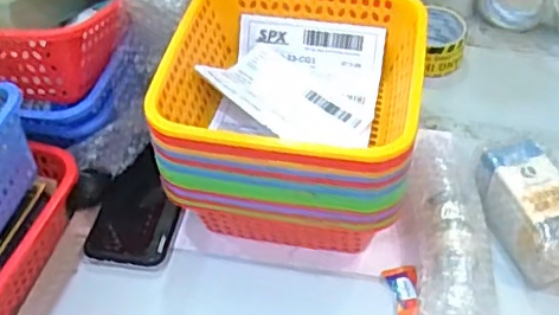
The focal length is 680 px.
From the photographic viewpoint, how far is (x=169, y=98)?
60.1 centimetres

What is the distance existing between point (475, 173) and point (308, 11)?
234 millimetres

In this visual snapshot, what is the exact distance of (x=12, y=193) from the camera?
1.993 feet

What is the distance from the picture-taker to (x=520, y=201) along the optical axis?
621 millimetres

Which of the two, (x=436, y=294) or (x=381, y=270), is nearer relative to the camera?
(x=436, y=294)

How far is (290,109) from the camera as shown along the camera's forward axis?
64.5cm

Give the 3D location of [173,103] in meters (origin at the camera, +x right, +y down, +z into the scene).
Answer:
(-0.093, -0.048, 0.604)

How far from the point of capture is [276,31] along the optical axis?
707 mm

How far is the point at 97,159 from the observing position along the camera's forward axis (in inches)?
27.19

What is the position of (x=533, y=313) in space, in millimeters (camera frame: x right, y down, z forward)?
(229, 141, 614)

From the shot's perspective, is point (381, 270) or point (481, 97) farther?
point (481, 97)

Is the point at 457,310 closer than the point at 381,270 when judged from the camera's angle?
Yes

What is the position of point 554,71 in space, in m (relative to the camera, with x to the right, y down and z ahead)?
(0.344, -0.107, 0.845)

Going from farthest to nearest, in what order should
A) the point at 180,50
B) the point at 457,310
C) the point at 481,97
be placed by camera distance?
the point at 481,97 → the point at 180,50 → the point at 457,310

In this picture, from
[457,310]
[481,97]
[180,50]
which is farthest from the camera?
[481,97]

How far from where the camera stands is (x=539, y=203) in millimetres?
618

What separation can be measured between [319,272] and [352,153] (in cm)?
15.0

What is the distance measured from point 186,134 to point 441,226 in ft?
0.794

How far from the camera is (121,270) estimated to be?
66.9 cm

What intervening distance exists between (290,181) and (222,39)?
0.658ft

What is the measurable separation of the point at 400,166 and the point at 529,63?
1.312 ft

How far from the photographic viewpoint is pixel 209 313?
63.1cm

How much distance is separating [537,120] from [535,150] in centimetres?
13.9
